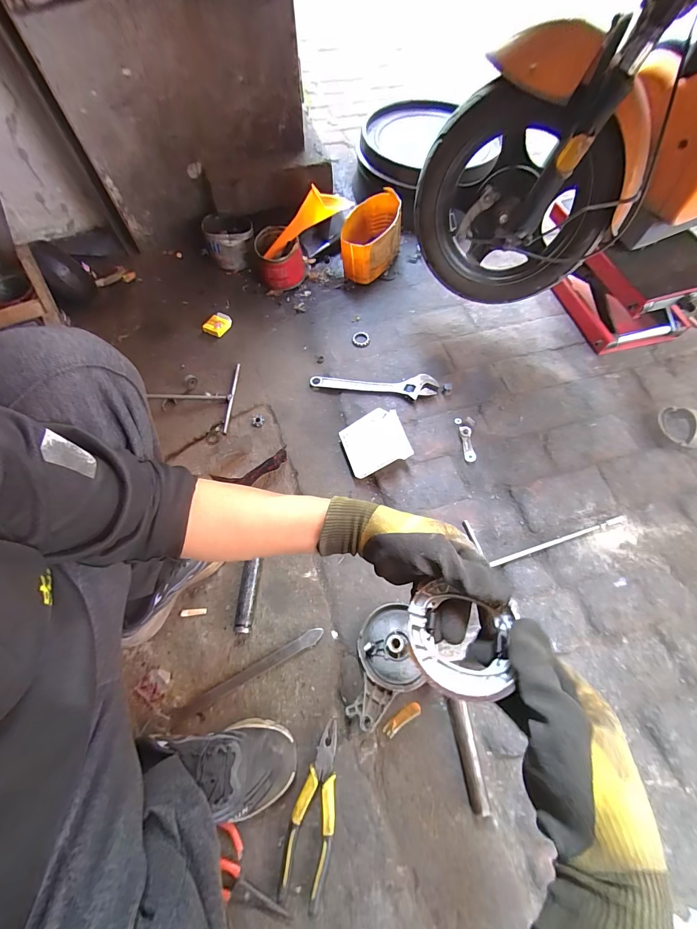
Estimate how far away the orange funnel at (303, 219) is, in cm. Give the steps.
Edge pixels: (263, 256), (347, 199)
Real span across the line of sight ≈ 25.4 cm
Span in the image = √((347 - 263)² + (256 - 199)²) = 102 px
Focal length ≈ 350 px
Distance = focal length · real span / span in the image = 350 · 25.4 / 102 = 87.2 cm
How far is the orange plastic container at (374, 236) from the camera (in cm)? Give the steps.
Edge pixels: (369, 197), (369, 284)
Real span across the line of sight ≈ 23.4 cm
Span in the image = 284 - 197 = 87 px
Distance = focal length · real span / span in the image = 350 · 23.4 / 87 = 94.1 cm
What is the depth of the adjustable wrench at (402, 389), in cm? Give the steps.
Edge pixels: (312, 388), (440, 386)
Real span across the line of sight ≈ 29.3 cm
Span in the image = √((440 - 312)² + (388 - 386)²) = 128 px
Distance = focal length · real span / span in the image = 350 · 29.3 / 128 = 80.1 cm
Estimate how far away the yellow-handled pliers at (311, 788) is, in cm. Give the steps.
Edge pixels: (335, 719), (311, 915)
Real span across the line of sight ≈ 27.5 cm
Span in the image = √((335 - 311)² + (915 - 719)²) = 197 px
Distance = focal length · real span / span in the image = 350 · 27.5 / 197 = 48.9 cm
